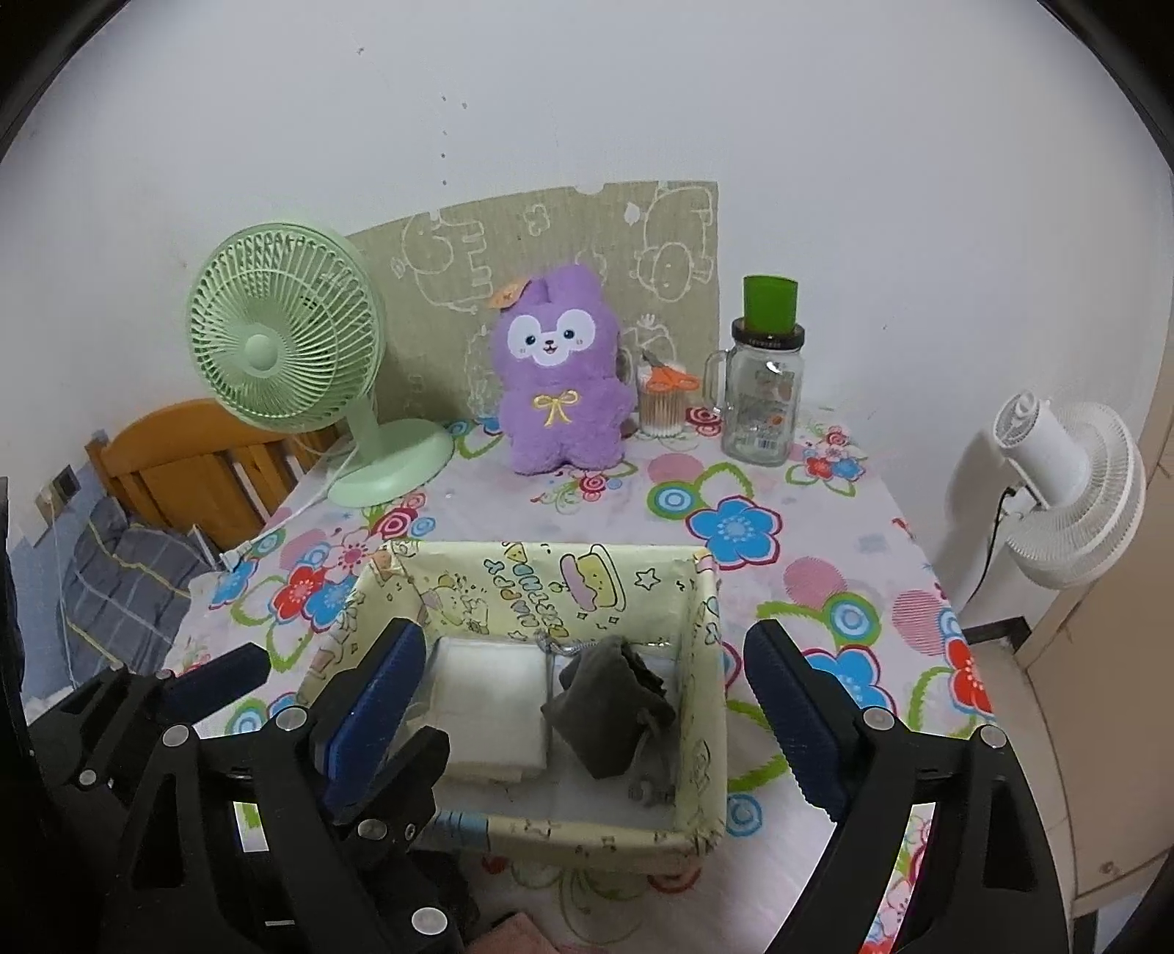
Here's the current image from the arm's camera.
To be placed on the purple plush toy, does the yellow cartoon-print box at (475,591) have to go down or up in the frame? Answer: Up
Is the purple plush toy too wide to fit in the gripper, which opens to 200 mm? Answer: Nope
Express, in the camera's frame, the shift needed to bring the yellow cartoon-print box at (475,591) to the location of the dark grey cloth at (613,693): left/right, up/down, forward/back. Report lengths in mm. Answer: Right by 80 mm / down by 40 mm / back by 55 mm
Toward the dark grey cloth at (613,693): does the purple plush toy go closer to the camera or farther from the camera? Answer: Closer
